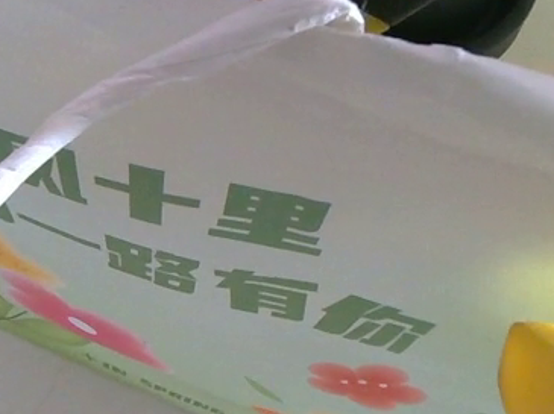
**how far should the hand go to the side and up or down to be in front of the paper bag near x=378, y=211
Reply in plain English.**
The in-plane displacement between the gripper axis and the paper bag near x=378, y=211 amounts to 2.3 centimetres to the right and 1.8 centimetres up.

**Tell me how much farther the gripper must advance to line up with the paper bag near x=378, y=211. Reply in plain English.**
Counting only the direction the gripper points, the paper bag near x=378, y=211 is ahead of the jaw tips by 1.3 centimetres.

